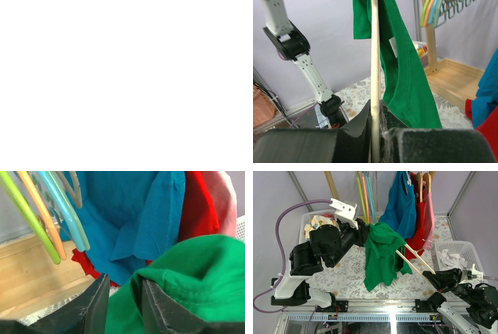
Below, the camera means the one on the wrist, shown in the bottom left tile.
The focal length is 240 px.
How far should you strafe to line up with the green fabric located at (224, 277)?
Options: left: 6.2 cm | right: 6.2 cm
right: 6.2 cm
